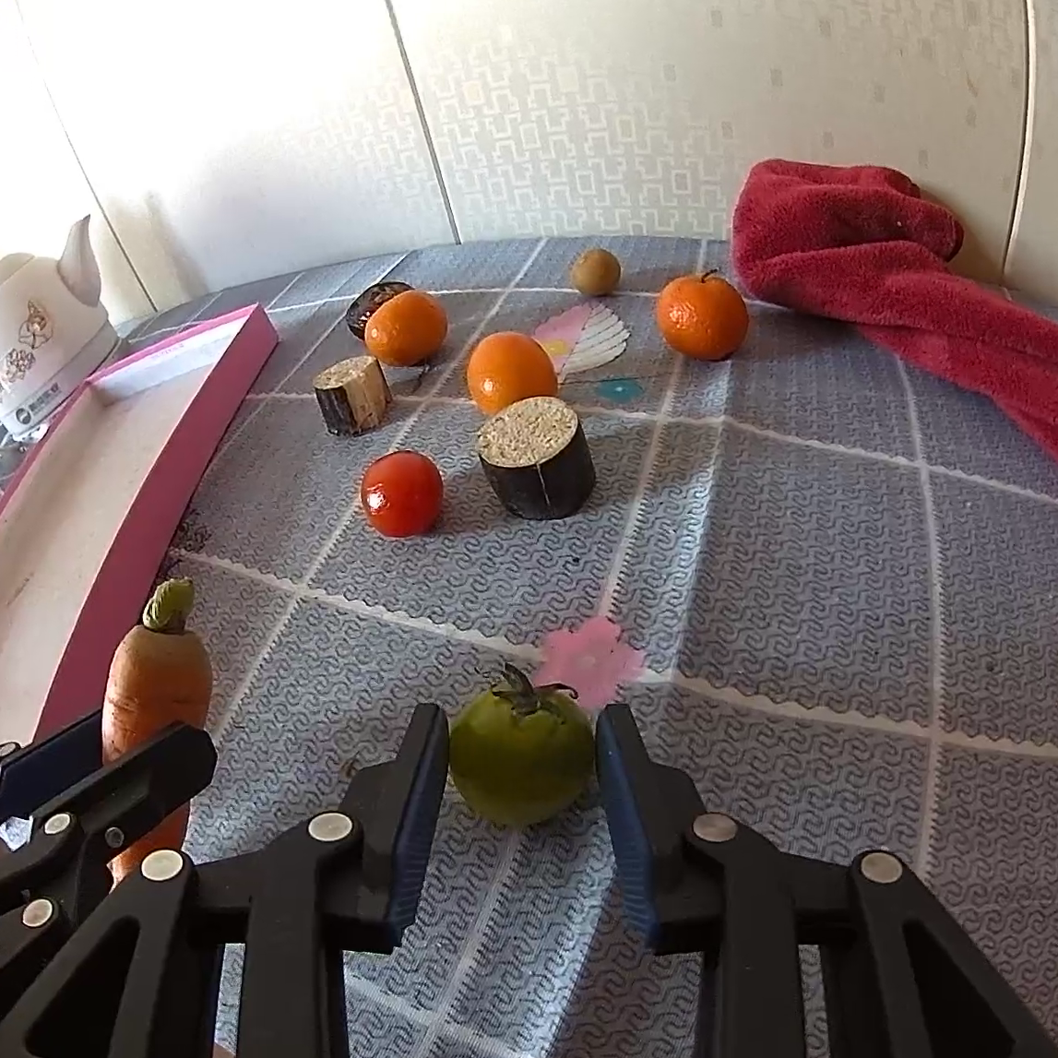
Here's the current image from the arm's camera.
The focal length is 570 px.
If I drew a straight line from the green tomato at pixel [520, 742] to the small brown fruit at pixel [597, 271], how long would it be?
1) 238 mm
2) 139 mm
Answer:
1)
the green tomato at pixel [520, 742] or the small brown fruit at pixel [597, 271] nearer to camera
1) the small brown fruit
2) the green tomato
Answer:
2)
is the red tomato at pixel [397, 488] thinner than 10 mm across
1) No
2) Yes
Answer:
1)
closest to cam between the red towel at pixel [838, 243] and the white kettle at pixel [69, 334]?
1) the white kettle
2) the red towel
Answer:
2)
